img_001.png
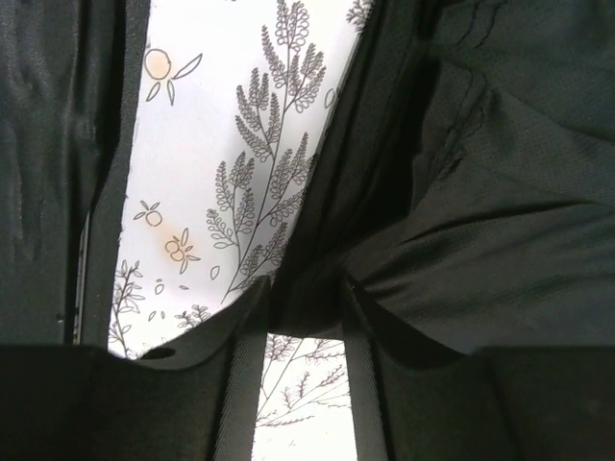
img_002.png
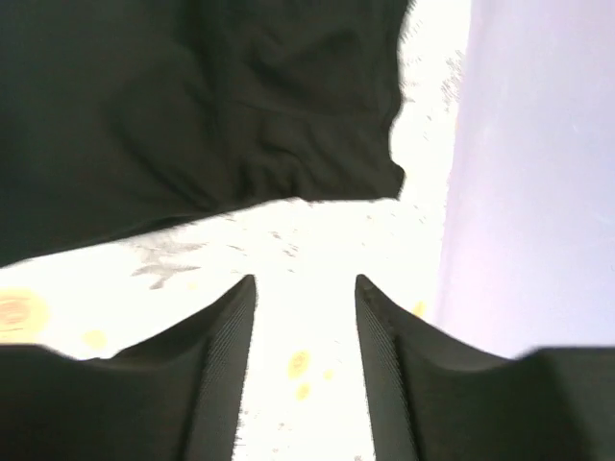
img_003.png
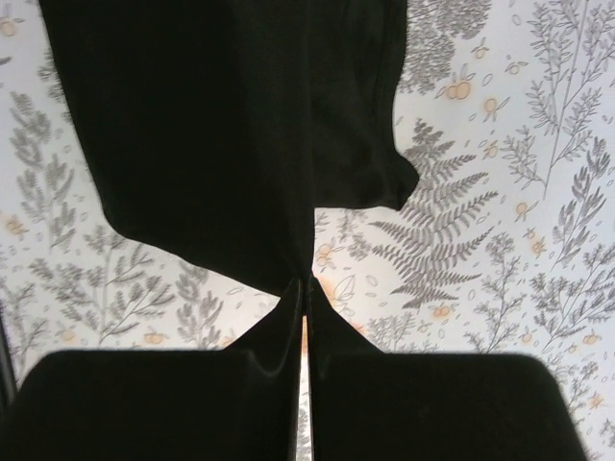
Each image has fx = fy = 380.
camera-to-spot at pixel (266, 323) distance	9.5 cm
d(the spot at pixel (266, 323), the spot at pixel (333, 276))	21.3 cm
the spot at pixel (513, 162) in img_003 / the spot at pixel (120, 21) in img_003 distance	27.9 cm
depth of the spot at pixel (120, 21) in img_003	21.3 cm
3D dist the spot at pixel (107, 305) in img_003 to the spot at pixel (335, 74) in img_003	24.3 cm
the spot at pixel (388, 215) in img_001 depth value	13.2 cm
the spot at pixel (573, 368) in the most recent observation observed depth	37.4 cm
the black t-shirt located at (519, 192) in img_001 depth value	13.7 cm
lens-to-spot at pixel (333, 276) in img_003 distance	30.5 cm
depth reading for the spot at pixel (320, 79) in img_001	12.1 cm
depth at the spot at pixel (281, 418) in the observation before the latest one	42.1 cm
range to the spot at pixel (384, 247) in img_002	45.4 cm
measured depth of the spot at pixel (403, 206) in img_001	12.6 cm
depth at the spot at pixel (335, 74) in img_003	23.5 cm
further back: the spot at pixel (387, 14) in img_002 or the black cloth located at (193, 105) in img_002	The spot at pixel (387, 14) in img_002
